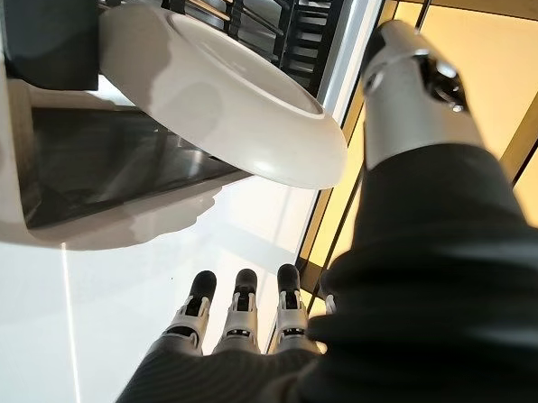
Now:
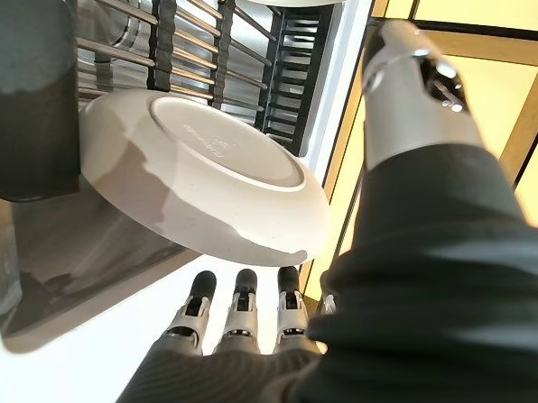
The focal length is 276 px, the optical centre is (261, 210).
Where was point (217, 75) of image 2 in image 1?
[233, 10]
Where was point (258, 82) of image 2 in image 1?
[274, 27]
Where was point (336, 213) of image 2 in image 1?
[345, 176]
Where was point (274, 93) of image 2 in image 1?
[291, 40]
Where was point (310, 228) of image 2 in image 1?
[327, 149]
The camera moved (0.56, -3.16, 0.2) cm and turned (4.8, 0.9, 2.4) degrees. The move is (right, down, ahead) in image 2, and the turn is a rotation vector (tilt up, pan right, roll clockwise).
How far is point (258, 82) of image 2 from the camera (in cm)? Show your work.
Match in image 1: (274, 27)
Lens distortion: small
With the camera's turn undone = (274, 27) rotated by (-4.8, -0.9, -2.4) degrees = (262, 58)
Parallax in y = 58 - 82 = -24 px
Pixels from centre = 58 - 210 = -152 px
Depth = (focal length × move down - pixels from centre × move ahead) / parallax = (276 × (-3.16) - (-152) × 0.2) / (-24) = (-872.16 - (-30.4)) / (-24) = -841.76 / (-24) = 35.1 cm
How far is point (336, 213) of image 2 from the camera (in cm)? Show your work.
Match in image 1: (345, 176)
Lens distortion: small
With the camera's turn undone = (345, 176) rotated by (-4.8, -0.9, -2.4) degrees = (339, 196)
Parallax in y = 196 - 213 = -17 px
Pixels from centre = 196 - 210 = -14 px
Depth = (focal length × move down - pixels from centre × move ahead) / parallax = (276 × (-3.16) - (-14) × 0.2) / (-17) = (-872.16 - (-2.8)) / (-17) = -869.36 / (-17) = 51.1 cm
